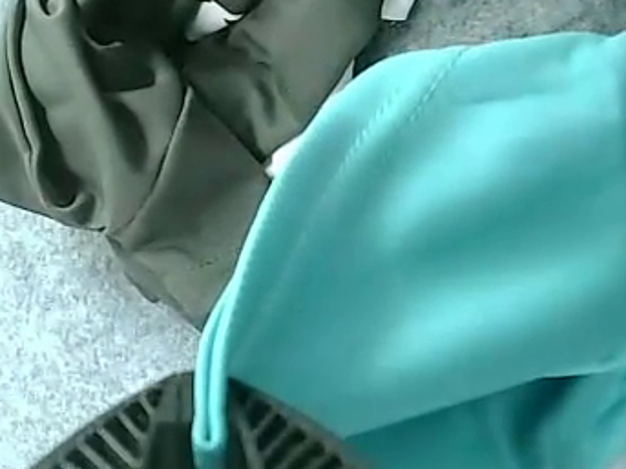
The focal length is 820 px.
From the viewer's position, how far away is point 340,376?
0.497ft

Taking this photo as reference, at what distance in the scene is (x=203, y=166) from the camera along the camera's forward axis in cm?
28.3

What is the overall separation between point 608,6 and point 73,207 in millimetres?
191

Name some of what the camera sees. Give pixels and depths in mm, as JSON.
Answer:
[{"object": "dark olive shirt", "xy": [187, 55], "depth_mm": 301}]

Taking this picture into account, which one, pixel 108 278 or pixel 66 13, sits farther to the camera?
pixel 108 278

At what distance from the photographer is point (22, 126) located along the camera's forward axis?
11.62 inches

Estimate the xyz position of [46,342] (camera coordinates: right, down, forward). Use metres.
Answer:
(-0.119, 0.048, 0.361)

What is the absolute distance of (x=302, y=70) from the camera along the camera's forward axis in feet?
0.898

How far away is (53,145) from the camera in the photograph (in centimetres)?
29.7

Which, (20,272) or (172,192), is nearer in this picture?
(172,192)

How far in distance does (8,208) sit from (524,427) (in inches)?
11.25

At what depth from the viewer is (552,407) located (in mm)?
181

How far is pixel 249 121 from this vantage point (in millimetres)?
287

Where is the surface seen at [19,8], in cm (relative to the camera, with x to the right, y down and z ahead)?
(-10.6, -8.2, 29.3)

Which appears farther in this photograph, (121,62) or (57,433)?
(57,433)

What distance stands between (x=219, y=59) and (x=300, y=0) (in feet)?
0.129

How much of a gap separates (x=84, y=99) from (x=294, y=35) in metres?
0.075

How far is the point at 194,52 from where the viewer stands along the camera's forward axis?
30.0 centimetres
